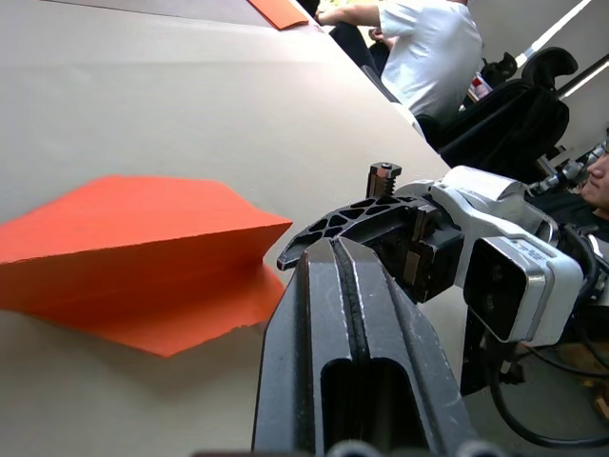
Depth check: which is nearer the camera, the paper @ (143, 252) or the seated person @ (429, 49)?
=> the paper
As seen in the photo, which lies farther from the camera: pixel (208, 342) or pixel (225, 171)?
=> pixel (225, 171)
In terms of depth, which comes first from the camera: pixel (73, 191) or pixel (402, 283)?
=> pixel (73, 191)
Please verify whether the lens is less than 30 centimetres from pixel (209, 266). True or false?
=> true
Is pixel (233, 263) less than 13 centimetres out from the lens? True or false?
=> false
